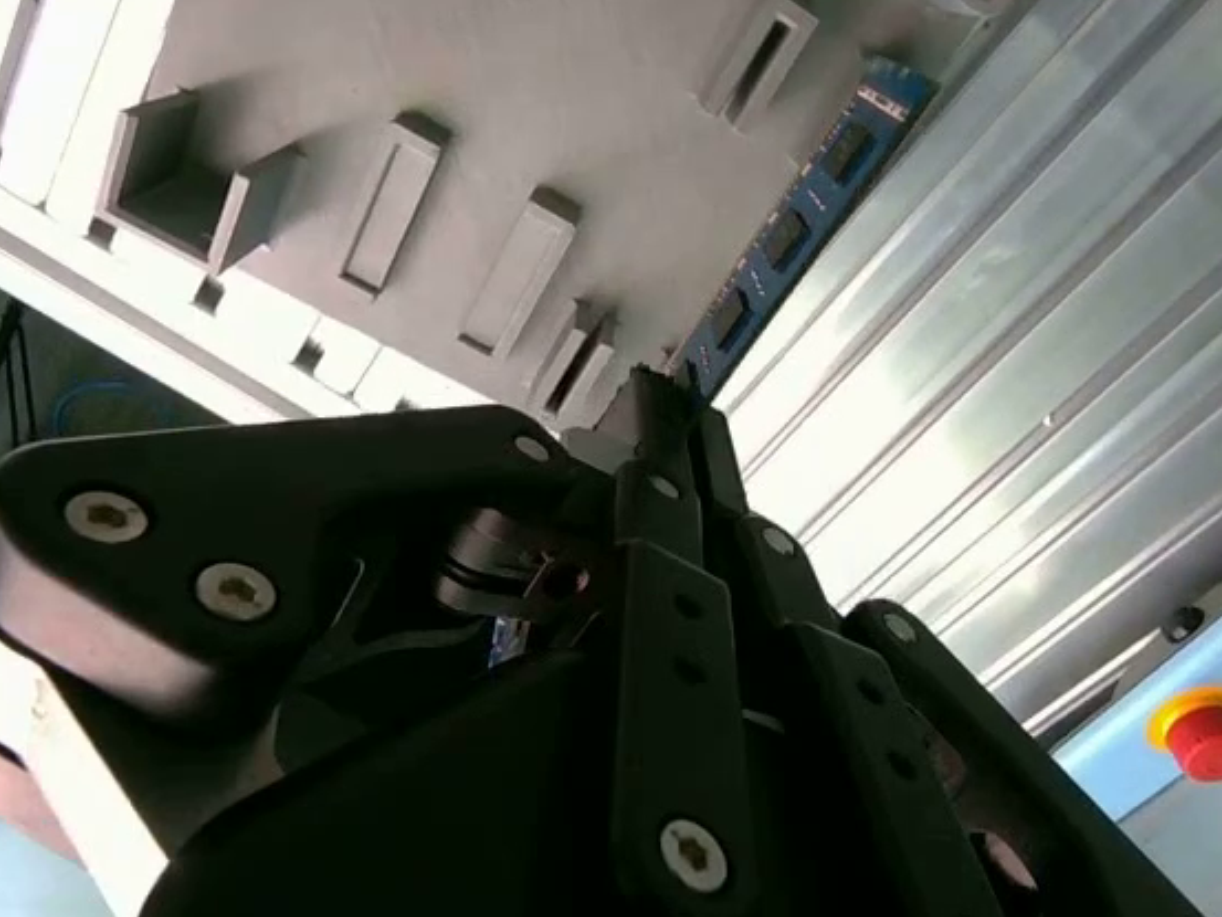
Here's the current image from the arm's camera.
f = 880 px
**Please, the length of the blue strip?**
around 6.3 centimeters

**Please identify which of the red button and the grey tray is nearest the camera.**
the grey tray

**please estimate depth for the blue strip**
around 15.2 centimeters

